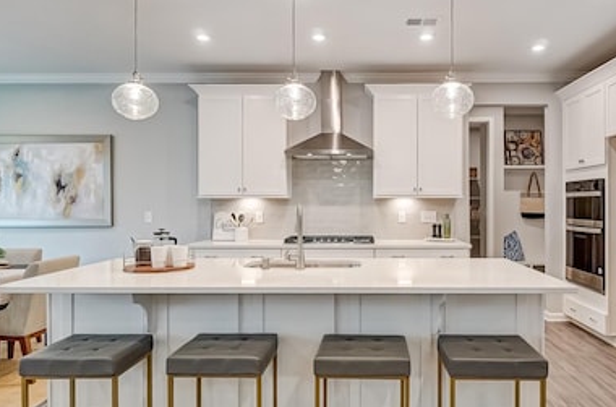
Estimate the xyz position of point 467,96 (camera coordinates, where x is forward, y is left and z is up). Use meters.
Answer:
(3.08, -1.08, 0.72)

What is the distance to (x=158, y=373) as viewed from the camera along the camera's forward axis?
265 centimetres

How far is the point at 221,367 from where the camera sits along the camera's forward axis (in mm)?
2123

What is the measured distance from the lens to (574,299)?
14.9 feet

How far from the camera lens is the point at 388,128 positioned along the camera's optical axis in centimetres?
483

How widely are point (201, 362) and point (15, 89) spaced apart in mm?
4934

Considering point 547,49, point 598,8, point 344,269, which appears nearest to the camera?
point 344,269

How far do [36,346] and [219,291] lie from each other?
10.8 ft

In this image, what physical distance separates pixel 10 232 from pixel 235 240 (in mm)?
2670

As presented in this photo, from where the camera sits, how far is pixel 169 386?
2167mm

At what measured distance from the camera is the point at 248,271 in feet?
8.89

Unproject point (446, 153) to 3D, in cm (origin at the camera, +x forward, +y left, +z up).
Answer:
(475, -144, 51)

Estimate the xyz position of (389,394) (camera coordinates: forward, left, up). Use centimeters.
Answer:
(248, -45, -102)

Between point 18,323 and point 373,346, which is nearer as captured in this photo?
point 373,346

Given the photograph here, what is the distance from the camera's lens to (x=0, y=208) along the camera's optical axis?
18.7ft

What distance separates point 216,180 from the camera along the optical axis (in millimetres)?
5090

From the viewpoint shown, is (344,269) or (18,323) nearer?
(344,269)

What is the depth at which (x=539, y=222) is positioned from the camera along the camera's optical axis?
5.51 meters

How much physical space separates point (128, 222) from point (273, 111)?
209 cm

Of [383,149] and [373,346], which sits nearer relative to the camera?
[373,346]

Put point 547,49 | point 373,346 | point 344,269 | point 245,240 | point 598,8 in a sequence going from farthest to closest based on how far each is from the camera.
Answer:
point 245,240
point 547,49
point 598,8
point 344,269
point 373,346

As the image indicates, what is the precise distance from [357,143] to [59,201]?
11.3 ft

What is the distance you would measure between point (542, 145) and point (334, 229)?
291 centimetres
